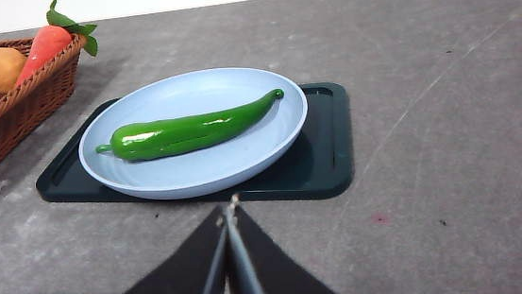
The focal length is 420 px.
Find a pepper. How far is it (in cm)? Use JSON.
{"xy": [186, 130], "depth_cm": 36.2}
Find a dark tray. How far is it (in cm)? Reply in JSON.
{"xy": [328, 145], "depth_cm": 34.8}
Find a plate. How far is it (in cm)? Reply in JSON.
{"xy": [272, 135], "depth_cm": 36.8}
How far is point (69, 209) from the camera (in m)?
0.35
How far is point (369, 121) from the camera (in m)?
0.37
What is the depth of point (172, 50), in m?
0.60
